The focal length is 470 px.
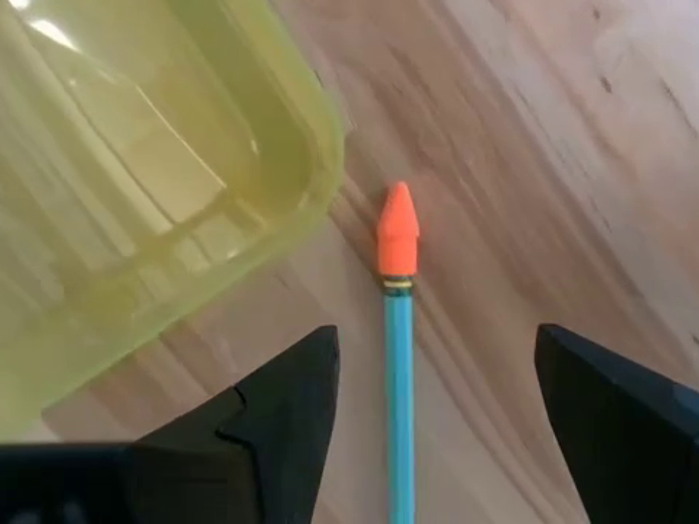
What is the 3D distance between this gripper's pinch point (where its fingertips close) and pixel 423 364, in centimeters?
3.2

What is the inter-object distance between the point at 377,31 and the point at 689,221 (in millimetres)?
104

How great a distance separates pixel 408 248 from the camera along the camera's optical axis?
129 millimetres

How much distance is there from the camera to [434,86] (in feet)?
0.42

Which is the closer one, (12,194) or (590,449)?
(590,449)

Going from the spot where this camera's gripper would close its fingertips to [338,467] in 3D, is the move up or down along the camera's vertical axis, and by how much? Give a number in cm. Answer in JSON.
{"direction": "down", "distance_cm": 4.3}

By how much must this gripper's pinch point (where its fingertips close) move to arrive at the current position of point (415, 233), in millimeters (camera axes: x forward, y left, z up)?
(22, 4, 27)

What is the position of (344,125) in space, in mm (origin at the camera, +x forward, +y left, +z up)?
(132, 1, 38)

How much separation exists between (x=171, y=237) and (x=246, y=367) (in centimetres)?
4.3

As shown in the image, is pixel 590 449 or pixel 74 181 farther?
pixel 74 181

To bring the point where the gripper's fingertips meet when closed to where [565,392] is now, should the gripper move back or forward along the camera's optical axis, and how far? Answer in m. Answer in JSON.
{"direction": "back", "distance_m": 0.022}

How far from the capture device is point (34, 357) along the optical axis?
147 millimetres

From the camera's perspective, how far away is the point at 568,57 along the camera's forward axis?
0.409 ft

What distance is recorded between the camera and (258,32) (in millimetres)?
132

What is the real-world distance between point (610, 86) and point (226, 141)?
4.27 inches

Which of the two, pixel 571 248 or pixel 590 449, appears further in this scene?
pixel 571 248

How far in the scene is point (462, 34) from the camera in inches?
4.98

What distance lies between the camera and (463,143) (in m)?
0.13

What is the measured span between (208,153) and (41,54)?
5.2 centimetres

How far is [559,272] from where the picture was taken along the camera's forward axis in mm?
131

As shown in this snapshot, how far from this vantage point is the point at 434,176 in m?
0.13

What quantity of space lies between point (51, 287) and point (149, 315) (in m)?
0.03

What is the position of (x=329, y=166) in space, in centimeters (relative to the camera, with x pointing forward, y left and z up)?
(13.4, 0.5, 2.7)

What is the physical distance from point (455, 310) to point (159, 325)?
0.283 ft

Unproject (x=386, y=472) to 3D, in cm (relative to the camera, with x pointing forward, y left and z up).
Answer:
(14.2, -1.1, -6.4)
